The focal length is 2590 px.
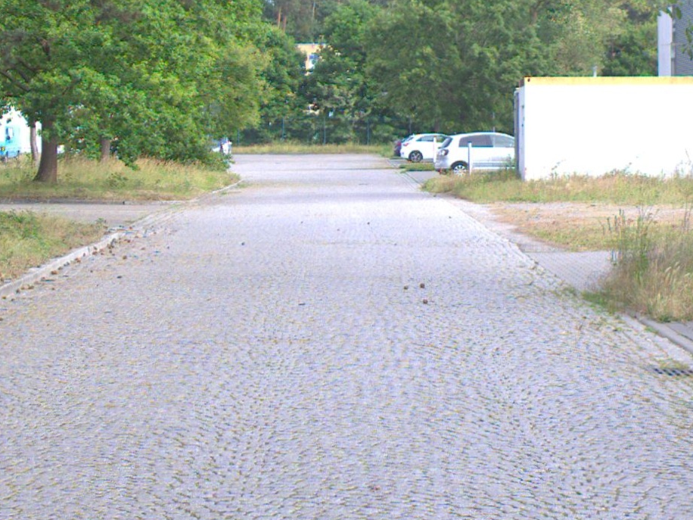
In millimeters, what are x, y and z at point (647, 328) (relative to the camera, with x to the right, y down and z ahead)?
(2577, 579, 22295)

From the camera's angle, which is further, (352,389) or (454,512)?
(352,389)

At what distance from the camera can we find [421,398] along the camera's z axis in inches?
607

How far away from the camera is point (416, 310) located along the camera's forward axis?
23.1 metres

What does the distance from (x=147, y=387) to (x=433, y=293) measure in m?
9.83

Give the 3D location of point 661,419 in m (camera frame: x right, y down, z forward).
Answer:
(1.77, 0.89, 14.62)

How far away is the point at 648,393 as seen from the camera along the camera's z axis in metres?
16.0

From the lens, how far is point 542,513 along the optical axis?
10.8 metres

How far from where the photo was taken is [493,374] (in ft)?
56.5

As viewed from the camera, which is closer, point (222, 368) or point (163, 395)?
point (163, 395)

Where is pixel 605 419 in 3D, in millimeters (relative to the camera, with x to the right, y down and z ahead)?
(1453, 887, 14618)

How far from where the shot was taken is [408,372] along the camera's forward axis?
675 inches

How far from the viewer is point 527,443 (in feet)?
43.8

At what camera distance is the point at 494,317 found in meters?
22.8

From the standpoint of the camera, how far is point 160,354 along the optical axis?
1871cm

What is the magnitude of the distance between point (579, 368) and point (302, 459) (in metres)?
5.78

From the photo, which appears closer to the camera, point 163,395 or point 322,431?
point 322,431

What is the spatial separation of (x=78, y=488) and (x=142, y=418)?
9.25ft

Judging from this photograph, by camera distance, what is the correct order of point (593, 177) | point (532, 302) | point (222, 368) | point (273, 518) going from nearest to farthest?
point (273, 518)
point (222, 368)
point (532, 302)
point (593, 177)

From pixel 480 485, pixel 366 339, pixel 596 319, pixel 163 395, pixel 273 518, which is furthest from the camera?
pixel 596 319

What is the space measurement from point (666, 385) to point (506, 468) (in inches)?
184

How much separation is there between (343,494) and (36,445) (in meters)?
2.49

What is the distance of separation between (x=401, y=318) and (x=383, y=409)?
7.28 meters
